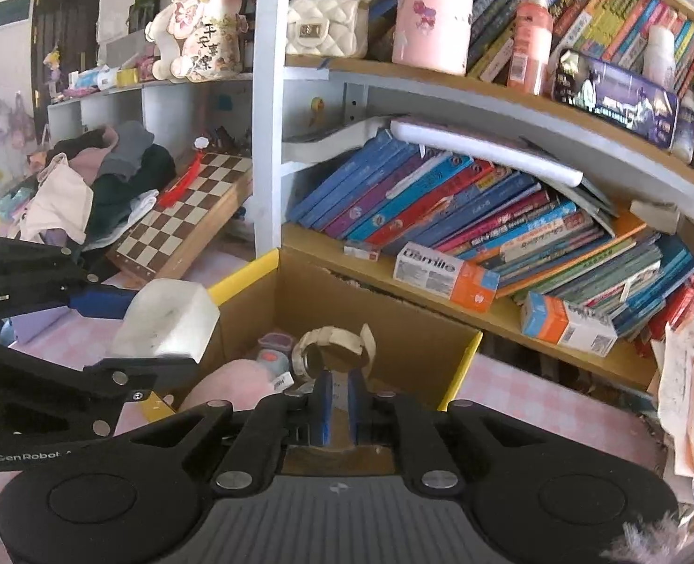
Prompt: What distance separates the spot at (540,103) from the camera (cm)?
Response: 30.2

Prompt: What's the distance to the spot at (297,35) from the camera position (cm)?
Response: 37.6

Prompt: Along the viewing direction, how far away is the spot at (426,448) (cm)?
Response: 6.6

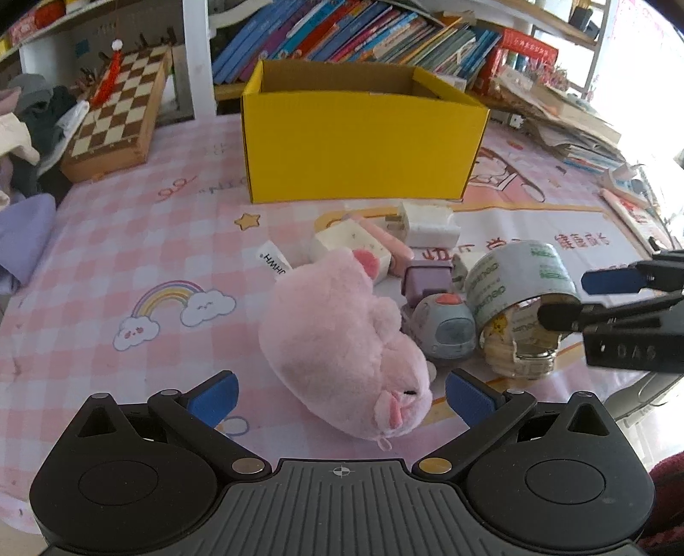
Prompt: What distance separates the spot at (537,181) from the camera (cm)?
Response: 42.6

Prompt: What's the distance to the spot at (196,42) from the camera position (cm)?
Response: 36.6

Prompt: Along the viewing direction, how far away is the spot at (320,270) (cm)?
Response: 15.6

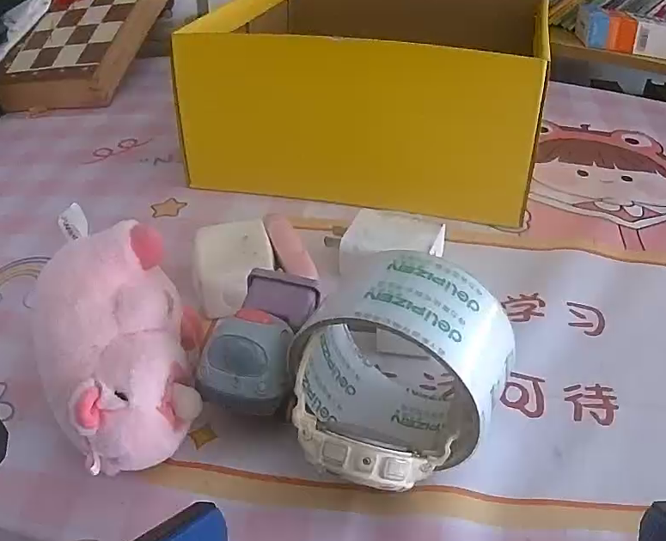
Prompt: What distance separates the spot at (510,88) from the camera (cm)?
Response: 35.8

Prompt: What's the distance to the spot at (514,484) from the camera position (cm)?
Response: 25.5

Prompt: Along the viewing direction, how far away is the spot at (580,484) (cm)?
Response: 25.3

